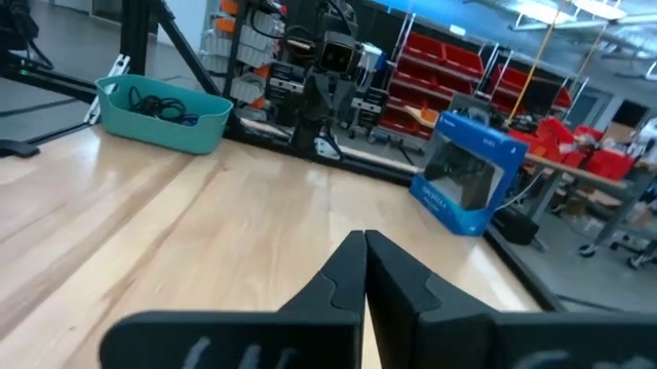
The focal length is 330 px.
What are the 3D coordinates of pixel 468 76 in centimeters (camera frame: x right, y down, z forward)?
(158.9, -125.4, 377.4)

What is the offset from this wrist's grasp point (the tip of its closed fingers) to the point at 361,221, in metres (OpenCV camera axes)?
(0.040, 0.036, 0.402)

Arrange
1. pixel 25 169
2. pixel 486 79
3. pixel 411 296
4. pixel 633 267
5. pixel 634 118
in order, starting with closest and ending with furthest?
pixel 411 296 → pixel 25 169 → pixel 633 267 → pixel 486 79 → pixel 634 118

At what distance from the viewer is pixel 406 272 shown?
0.243ft

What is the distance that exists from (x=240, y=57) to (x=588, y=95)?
453.7 cm

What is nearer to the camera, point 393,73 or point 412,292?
point 412,292

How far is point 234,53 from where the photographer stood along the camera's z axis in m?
2.357

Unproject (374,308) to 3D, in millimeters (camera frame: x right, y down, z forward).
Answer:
(12, 33, 89)

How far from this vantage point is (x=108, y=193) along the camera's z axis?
1.275 feet

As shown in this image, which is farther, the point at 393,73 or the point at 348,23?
the point at 393,73

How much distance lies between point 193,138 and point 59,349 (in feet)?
1.214

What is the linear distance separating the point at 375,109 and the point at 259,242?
26.8 cm

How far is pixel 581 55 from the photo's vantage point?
4.296 meters

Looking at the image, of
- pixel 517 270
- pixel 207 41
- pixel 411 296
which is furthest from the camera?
pixel 207 41

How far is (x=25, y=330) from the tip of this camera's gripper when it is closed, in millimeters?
256

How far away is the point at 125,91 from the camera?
1.930 feet

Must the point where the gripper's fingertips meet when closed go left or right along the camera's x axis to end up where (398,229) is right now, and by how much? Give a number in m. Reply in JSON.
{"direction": "right", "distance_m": 0.099}

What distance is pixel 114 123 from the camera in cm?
51.8

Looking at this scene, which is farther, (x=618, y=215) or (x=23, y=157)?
(x=618, y=215)

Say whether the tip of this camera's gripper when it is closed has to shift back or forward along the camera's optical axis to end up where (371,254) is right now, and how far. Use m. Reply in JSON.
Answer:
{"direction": "back", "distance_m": 0.023}

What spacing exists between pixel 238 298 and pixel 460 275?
0.304m

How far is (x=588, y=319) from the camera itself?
1.36 inches

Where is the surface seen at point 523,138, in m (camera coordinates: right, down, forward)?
(1.406, -0.344, 2.398)

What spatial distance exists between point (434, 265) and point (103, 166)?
1.527 ft

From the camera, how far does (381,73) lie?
380.0 cm

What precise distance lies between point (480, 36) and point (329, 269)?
16.338 feet

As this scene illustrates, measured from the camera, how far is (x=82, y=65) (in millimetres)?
2924
